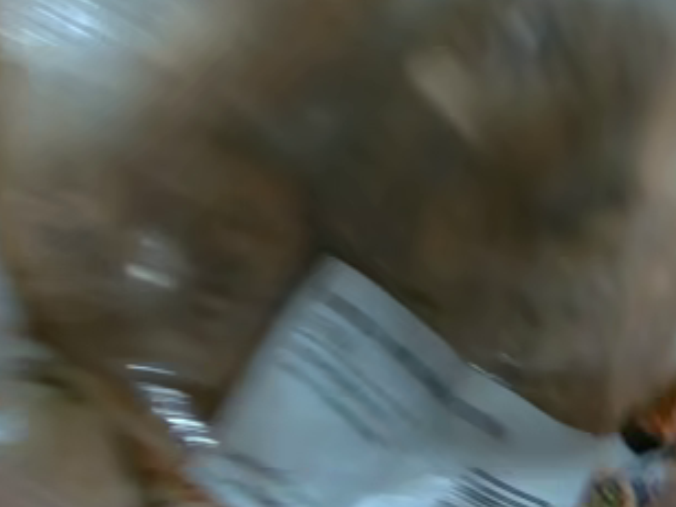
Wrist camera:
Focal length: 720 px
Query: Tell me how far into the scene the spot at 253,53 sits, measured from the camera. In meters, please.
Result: 0.115 m
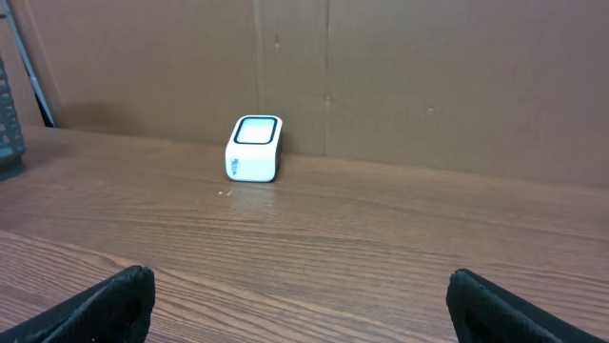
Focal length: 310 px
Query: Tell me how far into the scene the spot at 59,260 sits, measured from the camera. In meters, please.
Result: 0.375 m
